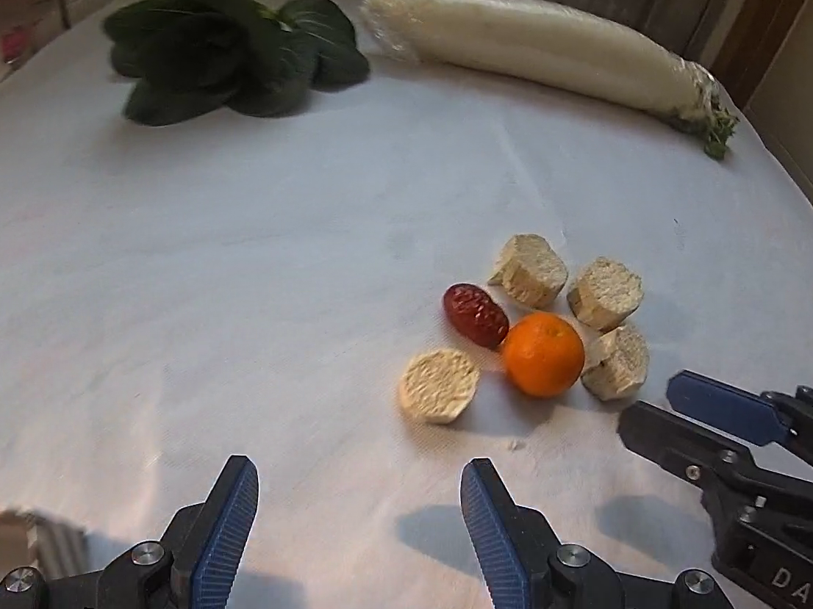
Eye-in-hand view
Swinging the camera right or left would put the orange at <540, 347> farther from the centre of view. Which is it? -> left
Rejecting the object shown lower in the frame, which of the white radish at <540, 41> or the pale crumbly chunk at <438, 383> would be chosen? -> the white radish
